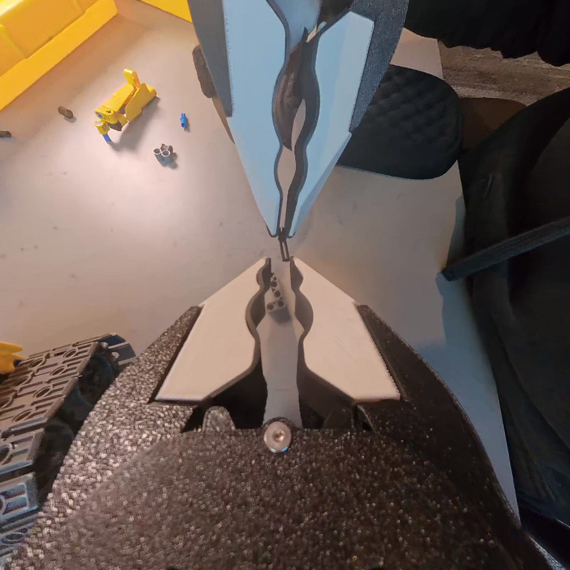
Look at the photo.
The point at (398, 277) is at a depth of 196 millimetres.
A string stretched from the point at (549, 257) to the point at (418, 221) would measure 89 millimetres.
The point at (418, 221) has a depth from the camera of 213 millimetres.
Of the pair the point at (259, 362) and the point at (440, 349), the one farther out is the point at (440, 349).
